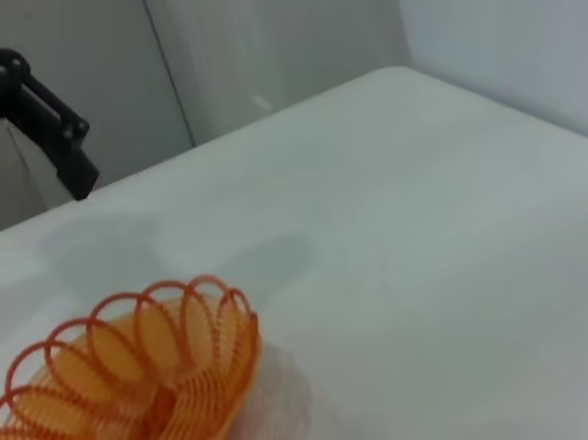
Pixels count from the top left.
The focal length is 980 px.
Prompt: At which pixel can you see the basket, and how far away, in cm?
Response: (x=118, y=416), 53.0cm

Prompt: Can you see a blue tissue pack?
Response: no

